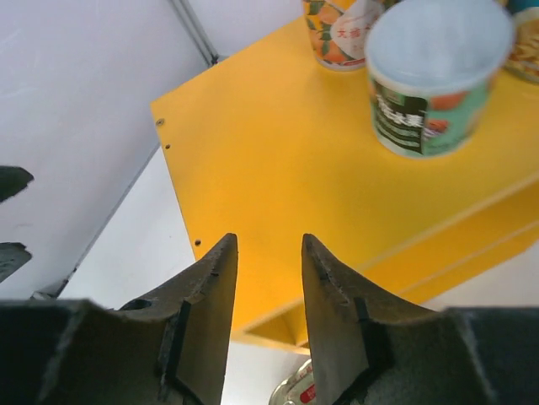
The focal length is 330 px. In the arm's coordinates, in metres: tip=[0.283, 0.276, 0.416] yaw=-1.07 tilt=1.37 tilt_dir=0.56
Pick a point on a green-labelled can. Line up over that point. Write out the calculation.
Green-labelled can: pixel (434, 76)
Going straight down, the gripper lands at: (300, 274)
Gap right in the image ~ 0.085 m
Gap up in the image ~ 0.070 m
Image right, in the arm's axes = (cos(yaw), sin(yaw)) = (cos(-1.07), sin(-1.07)) = (0.480, -0.877)
Image up, in the arm's axes = (-sin(yaw), cos(yaw)) = (0.877, 0.480)
Move = gap right * image right + gap up * image up = 0.085 * (0.480, -0.877) + 0.070 * (0.877, 0.480) = (0.102, -0.041) m
Target = tip + move = (0.283, 0.276) + (0.102, -0.041) = (0.385, 0.235) m
Length of the move = sqrt(0.102**2 + (-0.041)**2) = 0.110 m
Lined up already (within 0.02 m)? 0.110 >= 0.02, so no
